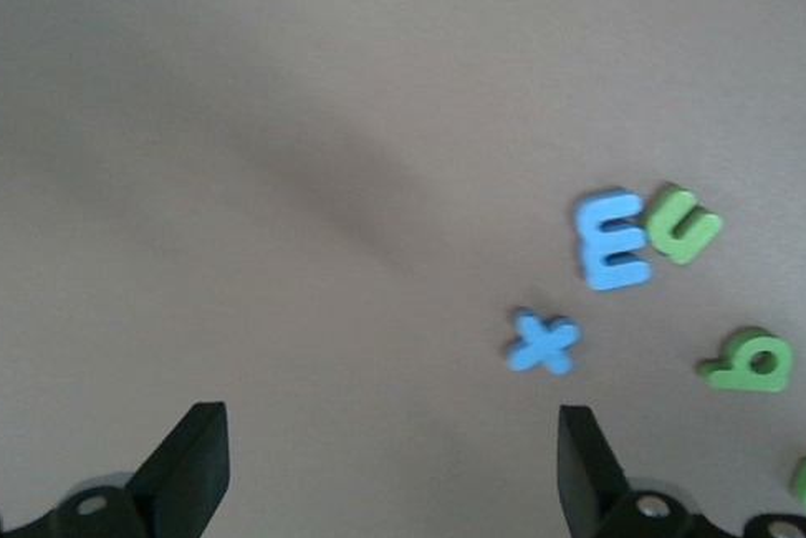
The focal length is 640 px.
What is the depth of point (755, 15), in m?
0.234
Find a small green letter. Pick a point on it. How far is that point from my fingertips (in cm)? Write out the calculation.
Where the fingertips would meet: pixel (392, 448), depth: about 16.4 cm
Small green letter: pixel (755, 365), depth: about 26.4 cm
Ahead = object depth - fingertip depth = 26.4 - 16.4 = 10.0 cm
Right of the fingertips: about 14.4 cm
Down from the fingertips: about 0.4 cm
Total distance = sqrt(ahead^2 + right^2 + down^2) = sqrt(10.0^2 + 14.4^2 + 0.4^2) = 17.5 cm
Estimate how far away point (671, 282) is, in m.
0.258
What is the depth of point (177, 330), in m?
0.263
